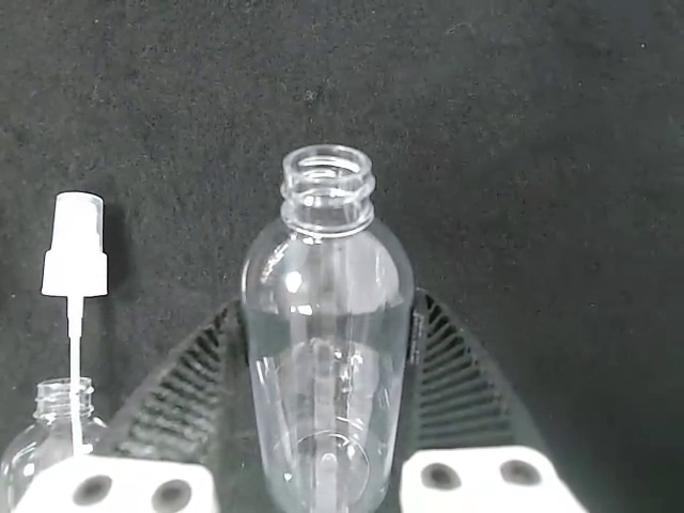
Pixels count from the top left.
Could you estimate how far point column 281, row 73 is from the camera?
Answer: 213 millimetres
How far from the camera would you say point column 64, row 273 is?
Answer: 192 millimetres
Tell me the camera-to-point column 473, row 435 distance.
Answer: 87 millimetres
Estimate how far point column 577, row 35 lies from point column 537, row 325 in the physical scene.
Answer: 123 millimetres
